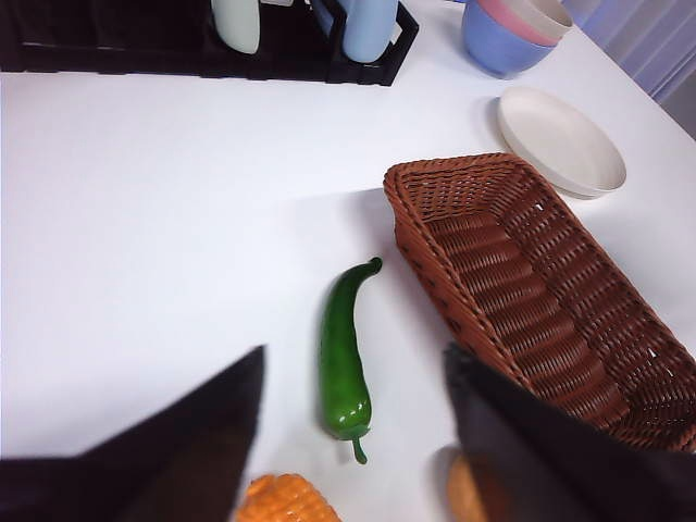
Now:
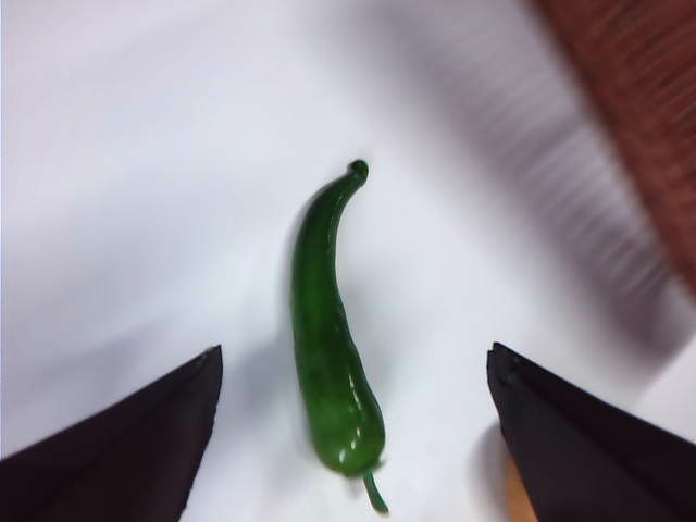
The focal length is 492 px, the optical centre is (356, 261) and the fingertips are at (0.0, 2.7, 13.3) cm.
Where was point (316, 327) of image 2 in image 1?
[339, 335]
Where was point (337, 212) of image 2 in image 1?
[360, 281]
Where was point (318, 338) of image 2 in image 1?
[339, 342]
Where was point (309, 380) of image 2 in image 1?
[328, 367]
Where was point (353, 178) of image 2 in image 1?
[372, 266]
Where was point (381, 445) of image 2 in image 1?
[369, 417]
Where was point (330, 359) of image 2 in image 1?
[345, 354]
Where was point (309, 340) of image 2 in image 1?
[332, 343]
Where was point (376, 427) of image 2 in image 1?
[367, 404]
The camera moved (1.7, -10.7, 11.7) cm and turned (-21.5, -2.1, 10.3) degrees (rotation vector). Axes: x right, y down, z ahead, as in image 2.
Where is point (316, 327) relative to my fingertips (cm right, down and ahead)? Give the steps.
Match in image 1: (339, 335)
Lens distortion: small
Without the rotation = (339, 335) rotated by (21.5, 2.1, -10.3) degrees = (354, 149)
Shift in y = 149 - 327 = -178 px
Pixels from centre = 149 - 261 = -112 px
Depth = (focal length * move down - pixels from centre * move ahead) / shift = (492 * (-10.7) - (-112) * 11.7) / (-178) = (-5264.4 - (-1310.4)) / (-178) = -3954 / (-178) = 22.2 cm
Right of the camera = (x - centre x) * depth / focal length = (316 - 356) * 22.2 / 492 = -1.8 cm
Down from the camera = (y - centre y) * depth / focal length = (327 - 261) * 22.2 / 492 = 3.0 cm
From the fingertips = (right, down, depth) - fingertips = (-1.8, 3.0, 22.2) - (0.0, 2.7, 13.3) = (-1.8, 0.3, 8.9) cm
Would the fingertips close on that exact spot? no
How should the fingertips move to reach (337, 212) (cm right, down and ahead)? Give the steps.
Match in image 1: (360, 281)
Lens distortion: small
Without the rotation = (360, 281) rotated by (21.5, 2.1, -10.3) degrees = (365, 88)
Shift in y = 88 - 212 = -124 px
Pixels from centre = 88 - 261 = -173 px
Depth = (focal length * move down - pixels from centre * move ahead) / shift = (492 * (-10.7) - (-173) * 11.7) / (-124) = (-5264.4 - (-2024.1)) / (-124) = -3240.3 / (-124) = 26.1 cm
Right of the camera = (x - centre x) * depth / focal length = (337 - 356) * 26.1 / 492 = -1.0 cm
Down from the camera = (y - centre y) * depth / focal length = (212 - 261) * 26.1 / 492 = -2.6 cm
From the fingertips = (right, down, depth) - fingertips = (-1.0, -2.6, 26.1) - (0.0, 2.7, 13.3) = (-1.0, -5.3, 12.8) cm
Would the fingertips close on that exact spot? no
